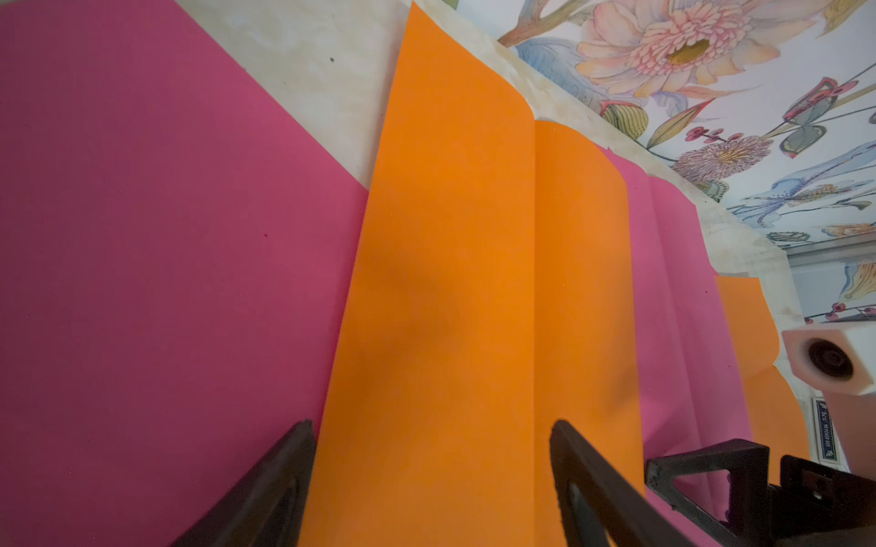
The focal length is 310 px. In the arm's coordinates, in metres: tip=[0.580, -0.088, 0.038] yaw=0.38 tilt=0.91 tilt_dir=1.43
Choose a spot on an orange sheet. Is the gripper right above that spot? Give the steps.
Orange sheet: pixel (777, 418)
Spot straight below the gripper: (405, 429)
Error right in the picture ≈ 0.448 m
Error up in the picture ≈ -0.036 m, after correcting for the viewing angle (in raw pixels, the point is above the landing spot)
Picture right, in the arm's axes = (cos(yaw), sin(yaw)) = (cos(0.38), sin(0.38)) = (0.929, 0.371)
Picture up, in the arm's axes = (-sin(yaw), cos(yaw)) = (-0.371, 0.929)
Move = error right × picture right + error up × picture up = 0.448 × (0.929, 0.371) + (-0.036) × (-0.371, 0.929) = (0.430, 0.133) m
New position = tip + move = (0.580, -0.088) + (0.430, 0.133) = (1.010, 0.045) m
Distance to move = √(0.430² + 0.133²) = 0.450 m
Lined up (within 0.02 m)? 0.450 ≥ 0.02, so no
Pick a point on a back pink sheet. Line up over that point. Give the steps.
Back pink sheet: pixel (180, 213)
Spot straight below the gripper: (405, 429)
Error right in the picture ≈ -0.075 m
Error up in the picture ≈ 0.062 m
Picture right, in the arm's axes = (cos(yaw), sin(yaw)) = (cos(0.38), sin(0.38)) = (0.929, 0.371)
Picture up, in the arm's axes = (-sin(yaw), cos(yaw)) = (-0.371, 0.929)
Move = error right × picture right + error up × picture up = -0.075 × (0.929, 0.371) + 0.062 × (-0.371, 0.929) = (-0.093, 0.030) m
New position = tip + move = (0.580, -0.088) + (-0.093, 0.030) = (0.487, -0.058) m
Distance to move = √((-0.093)² + 0.030²) = 0.098 m
Already lined up (within 0.02 m)? 0.098 ≥ 0.02, so no
